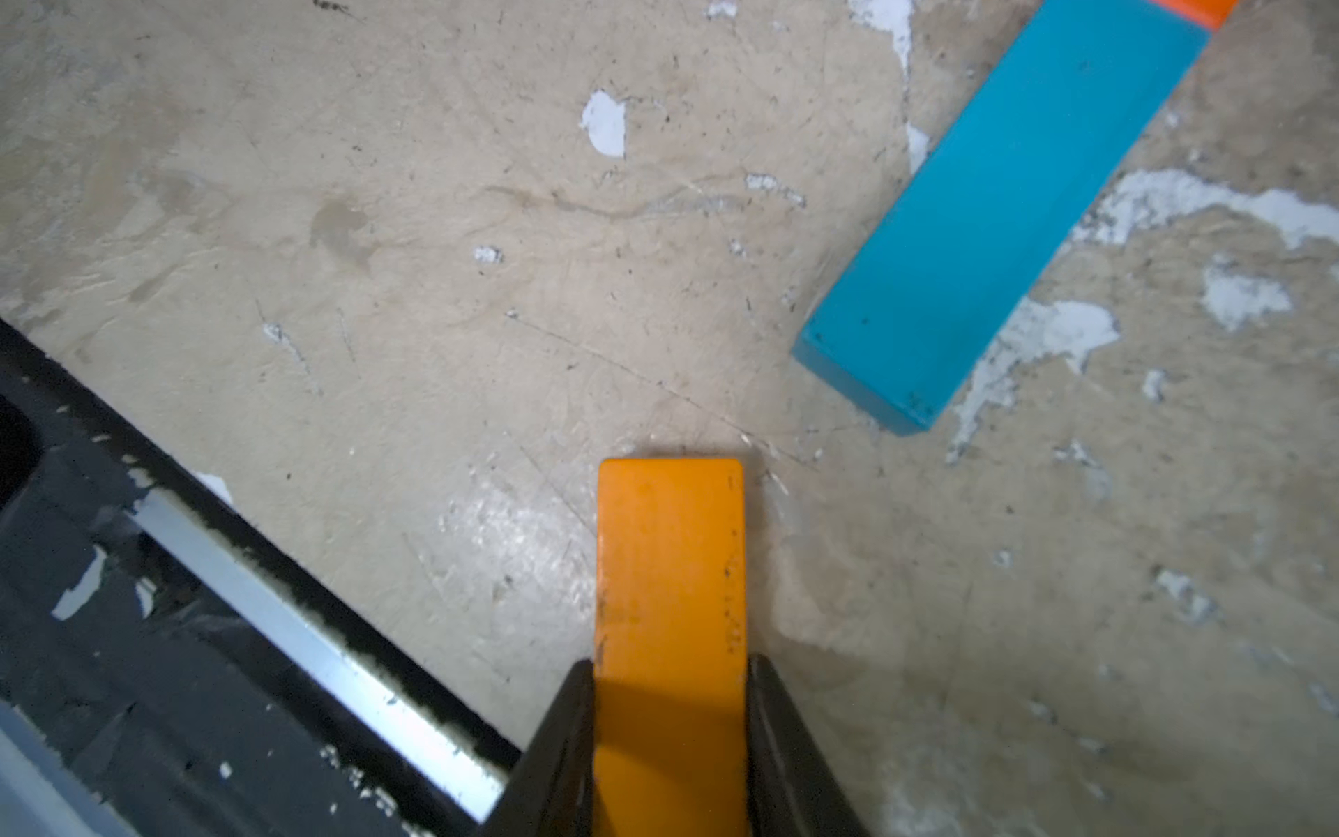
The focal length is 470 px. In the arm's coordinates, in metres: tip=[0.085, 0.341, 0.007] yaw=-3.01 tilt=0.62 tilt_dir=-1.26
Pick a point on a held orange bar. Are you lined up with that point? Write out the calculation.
Held orange bar: at (671, 566)
Spot straight below the gripper: (667, 687)
Offset right in the image ≈ 0.001 m
Offset up in the image ≈ 0.024 m
Image right, in the arm's axes = (cos(yaw), sin(yaw)) = (cos(-3.01), sin(-3.01)) = (-0.991, -0.131)
Image up, in the arm's axes = (-sin(yaw), cos(yaw)) = (0.131, -0.991)
Move = offset right × image right + offset up × image up = 0.001 × (-0.991, -0.131) + 0.024 × (0.131, -0.991) = (0.002, -0.024) m
Goal = tip + move = (0.085, 0.341) + (0.002, -0.024) = (0.087, 0.317) m
Distance to move = √(0.002² + (-0.024)²) = 0.024 m
Lined up (within 0.02 m)? 0.024 ≥ 0.02, so no
